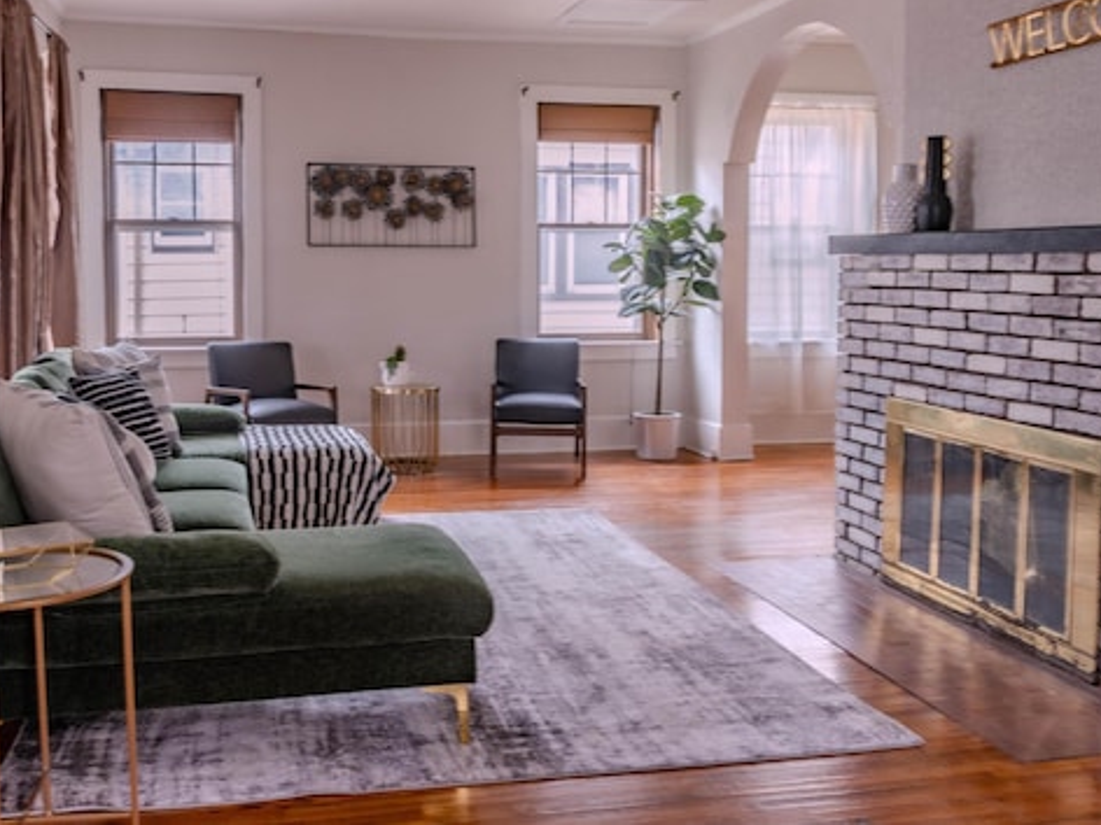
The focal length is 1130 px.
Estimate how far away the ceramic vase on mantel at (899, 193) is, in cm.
430.1
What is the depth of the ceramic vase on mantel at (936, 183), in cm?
415.6
